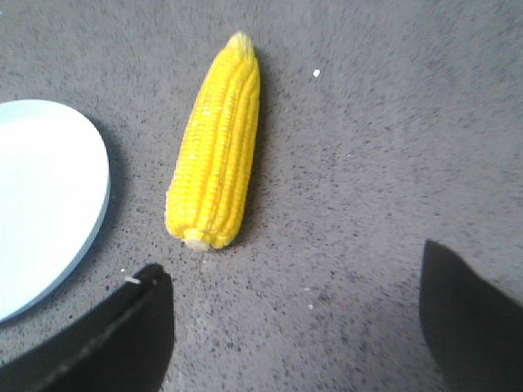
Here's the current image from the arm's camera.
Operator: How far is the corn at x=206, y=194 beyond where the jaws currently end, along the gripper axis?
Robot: 16 cm
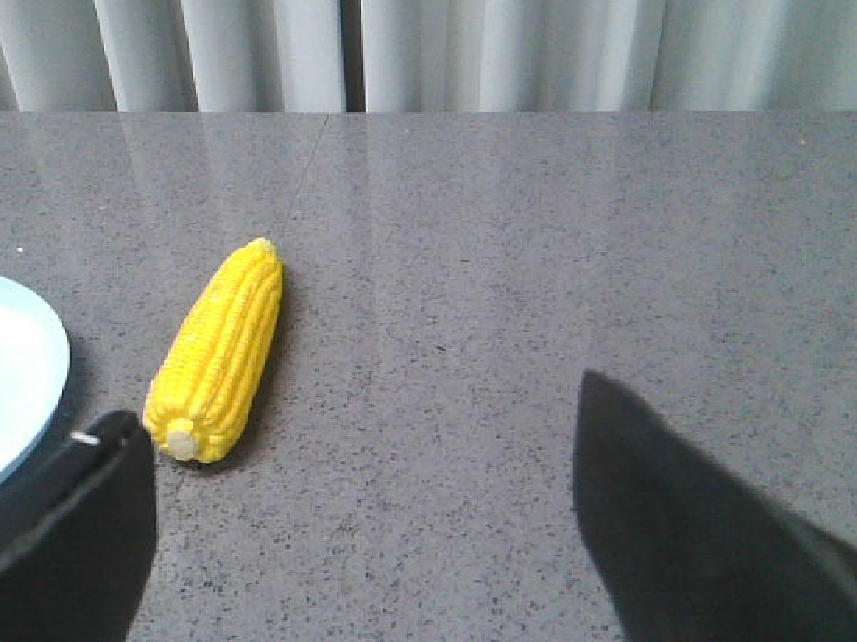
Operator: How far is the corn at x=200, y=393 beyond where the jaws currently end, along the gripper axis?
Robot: 22 cm
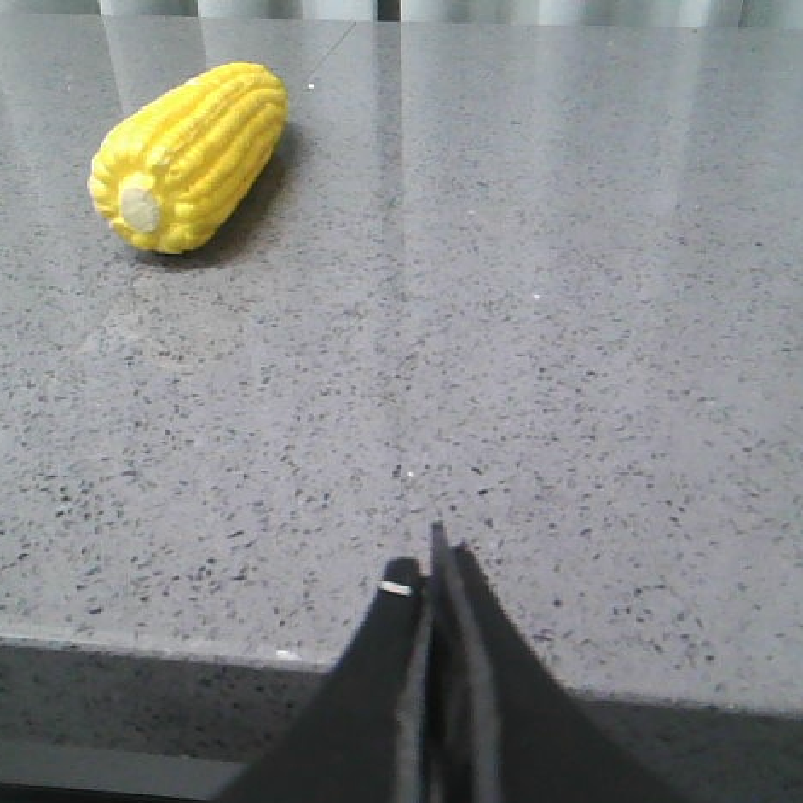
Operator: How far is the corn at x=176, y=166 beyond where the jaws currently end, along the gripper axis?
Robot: 21 cm
